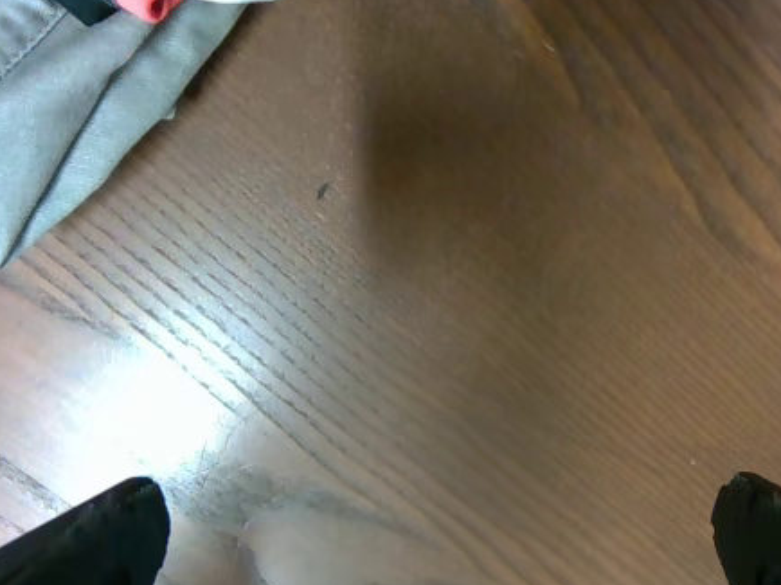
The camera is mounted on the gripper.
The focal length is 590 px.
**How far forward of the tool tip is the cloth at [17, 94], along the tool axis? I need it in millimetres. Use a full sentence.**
The along-axis distance from the fingertips to the cloth at [17, 94] works out to 98 millimetres.

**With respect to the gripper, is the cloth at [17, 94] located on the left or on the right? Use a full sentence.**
With respect to the fingers, the cloth at [17, 94] is located on the left.

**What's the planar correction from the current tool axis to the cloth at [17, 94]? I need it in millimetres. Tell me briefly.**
Move 118 millimetres left and 53 millimetres up.

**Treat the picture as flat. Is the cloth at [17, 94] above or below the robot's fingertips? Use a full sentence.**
The cloth at [17, 94] appears above the robot's fingertips in the picture.

